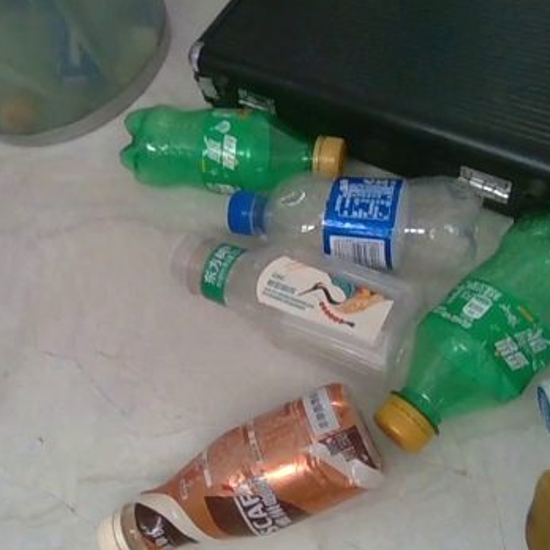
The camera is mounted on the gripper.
To correct an aim that landed on the brown bottle at <248, 487> when the blue-labelled bottle at <359, 218> was the target, which way in the image should it move, left or right?
right
If the photo were rotated 180 degrees, which side would the crushed green bottle at <501, 313> end up on, right or left?
left
Mirror this picture across its horizontal midline: is the crushed green bottle at <501, 313> now right or left of centre?
right
In a mirror-image copy of this photo, is the blue-labelled bottle at <359, 218> to the right or left of the brown bottle at <248, 487>?
left
